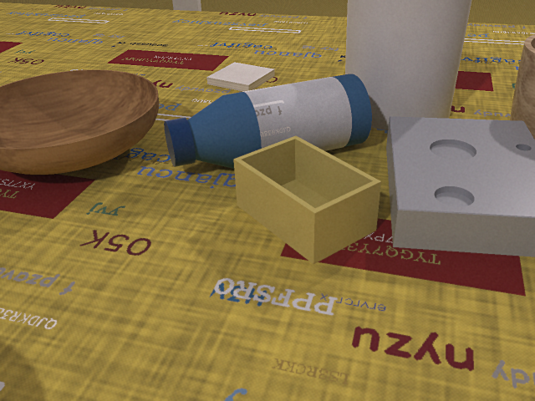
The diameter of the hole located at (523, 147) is 9 millimeters.
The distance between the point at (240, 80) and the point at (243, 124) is 164 millimeters.
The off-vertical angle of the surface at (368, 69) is 1°.
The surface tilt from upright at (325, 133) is 3°.
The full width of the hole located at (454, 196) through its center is 20 millimeters.
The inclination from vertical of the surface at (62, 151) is 5°.
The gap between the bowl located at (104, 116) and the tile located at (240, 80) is 90 millimeters.
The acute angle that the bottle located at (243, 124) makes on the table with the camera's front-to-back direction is 71°.
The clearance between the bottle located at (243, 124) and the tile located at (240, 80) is 97 millimeters.
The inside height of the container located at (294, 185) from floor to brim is 29 millimeters.
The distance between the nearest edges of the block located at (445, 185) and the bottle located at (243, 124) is 12 millimeters.
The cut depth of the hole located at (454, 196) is 4 millimeters.
